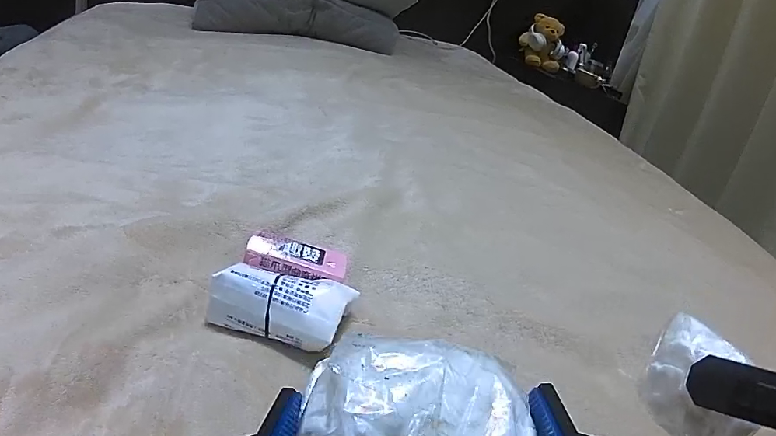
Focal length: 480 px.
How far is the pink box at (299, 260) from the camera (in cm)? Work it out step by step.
Real span ≈ 6.5 cm
Endpoints: (245, 246), (346, 272)
Span in the image = √((346 - 245)² + (272 - 246)²) = 104 px
Depth = focal length · real span / span in the image = 480 · 6.5 / 104 = 30.0 cm
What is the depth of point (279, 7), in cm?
115.1
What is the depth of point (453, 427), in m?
0.097
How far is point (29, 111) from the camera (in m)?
0.419
